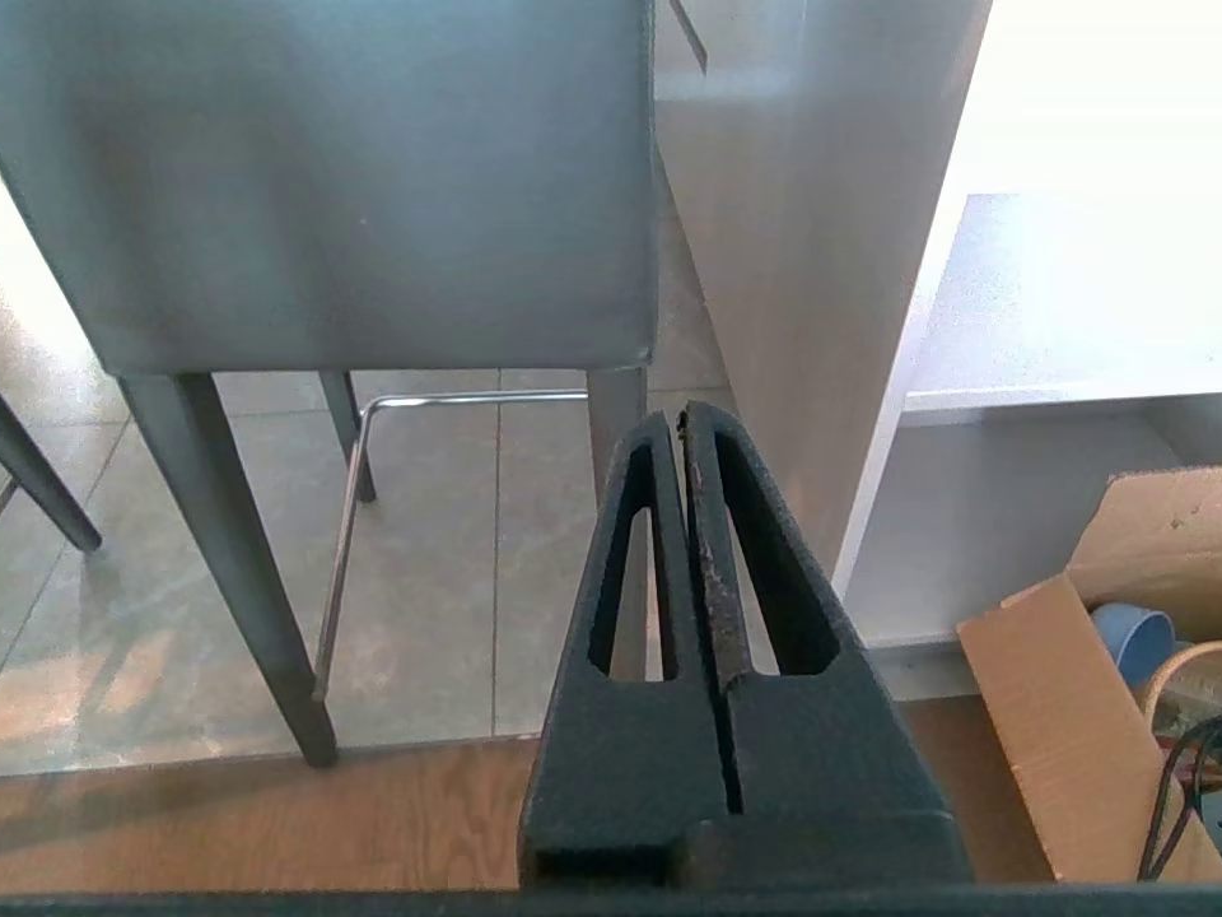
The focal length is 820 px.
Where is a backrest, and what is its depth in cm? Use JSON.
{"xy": [329, 182], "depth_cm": 45.3}
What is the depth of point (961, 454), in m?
1.06
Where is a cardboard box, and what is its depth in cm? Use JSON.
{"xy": [1200, 533], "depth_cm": 77.6}
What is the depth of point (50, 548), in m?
1.11
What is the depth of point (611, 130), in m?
0.44
